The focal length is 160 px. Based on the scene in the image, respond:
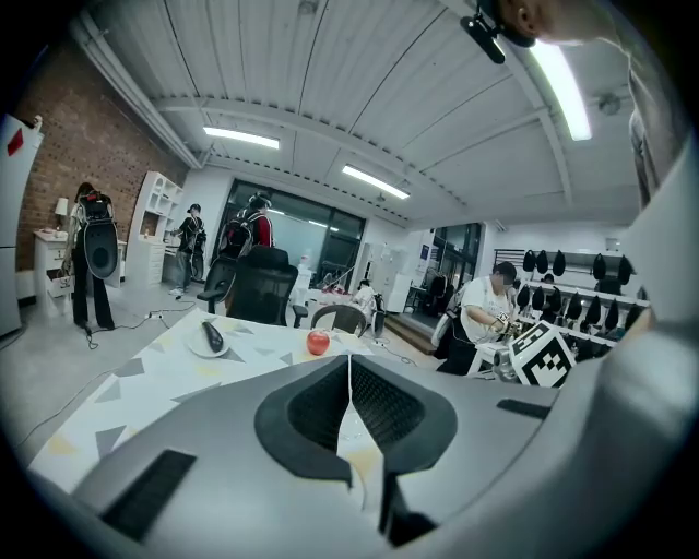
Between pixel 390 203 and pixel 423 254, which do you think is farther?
pixel 423 254

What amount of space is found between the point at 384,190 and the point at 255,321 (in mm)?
3373

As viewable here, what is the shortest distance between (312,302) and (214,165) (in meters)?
3.95

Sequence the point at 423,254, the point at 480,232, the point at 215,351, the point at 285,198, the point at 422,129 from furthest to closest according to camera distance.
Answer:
the point at 480,232 > the point at 423,254 > the point at 285,198 > the point at 422,129 > the point at 215,351

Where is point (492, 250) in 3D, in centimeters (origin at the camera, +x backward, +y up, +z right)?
(-571.4, 109.7, 618.8)

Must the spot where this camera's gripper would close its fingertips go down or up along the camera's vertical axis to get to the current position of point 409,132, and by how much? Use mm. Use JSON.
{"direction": "up", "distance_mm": 1860}

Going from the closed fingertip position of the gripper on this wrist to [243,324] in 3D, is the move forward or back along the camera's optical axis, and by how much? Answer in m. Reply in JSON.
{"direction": "forward", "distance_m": 0.450}

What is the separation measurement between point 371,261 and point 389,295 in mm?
1018

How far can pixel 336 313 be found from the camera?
1718 mm

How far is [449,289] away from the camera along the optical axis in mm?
5179

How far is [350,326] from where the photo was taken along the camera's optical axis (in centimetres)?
163.2

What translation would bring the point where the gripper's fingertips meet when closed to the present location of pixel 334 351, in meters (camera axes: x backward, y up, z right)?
(-0.465, -0.222, -0.055)

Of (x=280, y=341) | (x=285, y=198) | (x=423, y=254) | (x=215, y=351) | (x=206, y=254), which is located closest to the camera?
(x=215, y=351)

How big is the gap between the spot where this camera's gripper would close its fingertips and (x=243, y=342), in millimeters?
506

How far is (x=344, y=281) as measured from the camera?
443.0 cm

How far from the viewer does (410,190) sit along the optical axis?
2.98 meters

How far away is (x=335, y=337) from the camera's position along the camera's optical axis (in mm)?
694

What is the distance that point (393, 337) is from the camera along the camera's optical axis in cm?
301.0

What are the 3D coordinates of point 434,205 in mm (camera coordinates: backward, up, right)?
(-3260, 1563, 1921)

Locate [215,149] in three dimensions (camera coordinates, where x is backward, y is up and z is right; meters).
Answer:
(-2.370, 2.657, -2.745)

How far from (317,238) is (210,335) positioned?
392.9 centimetres

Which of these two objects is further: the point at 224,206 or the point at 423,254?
the point at 423,254

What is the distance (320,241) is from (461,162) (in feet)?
11.06

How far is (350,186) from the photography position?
11.266ft

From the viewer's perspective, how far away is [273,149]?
96.11 inches

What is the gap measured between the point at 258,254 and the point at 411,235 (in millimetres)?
4555
